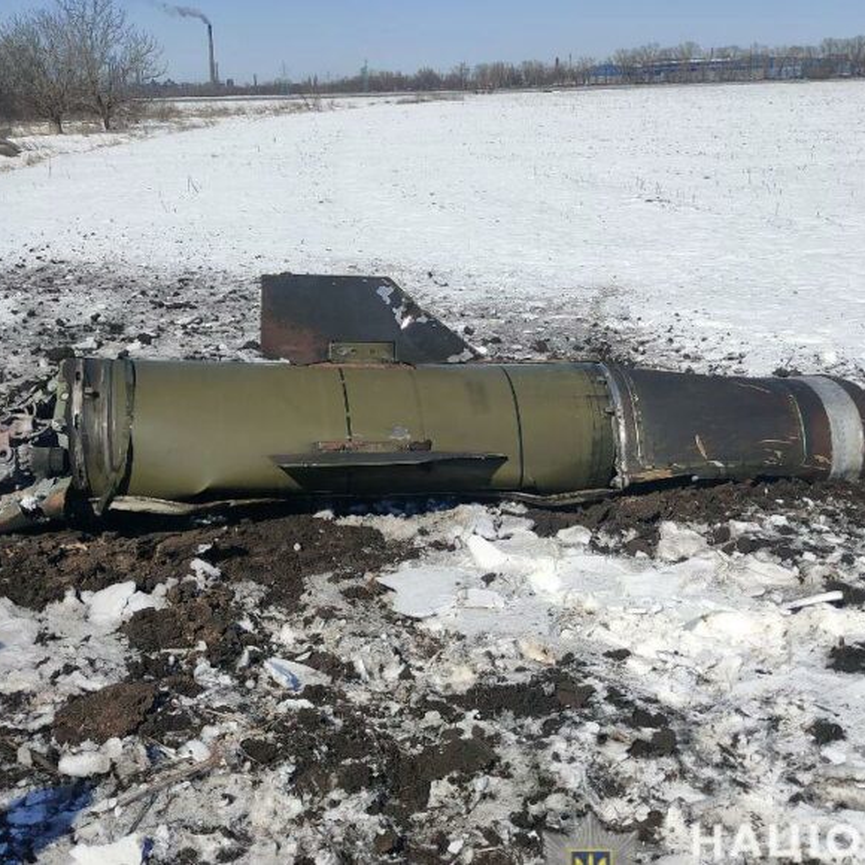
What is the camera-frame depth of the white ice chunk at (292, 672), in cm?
342.2
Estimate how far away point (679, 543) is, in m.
4.326
